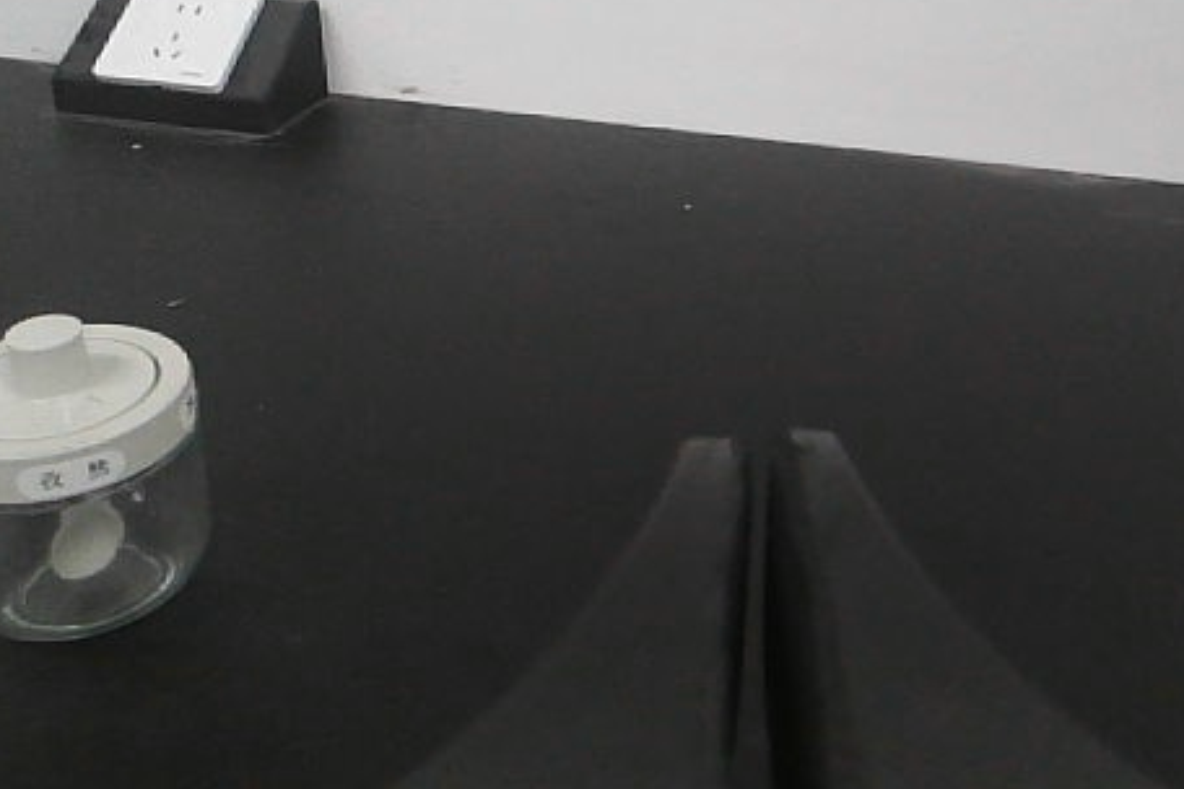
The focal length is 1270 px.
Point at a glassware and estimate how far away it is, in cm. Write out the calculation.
Pixel: (63, 476)
Edge pixels: (70, 317), (70, 639)
Span in pixels = 639 − 317 = 322 px
Physical span ≈ 10.4 cm
Depth = focal length × physical span / span in pixels = 1270 × 10.4 / 322 = 41.0 cm
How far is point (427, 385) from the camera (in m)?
0.574
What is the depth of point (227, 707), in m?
0.400
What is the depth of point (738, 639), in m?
0.086
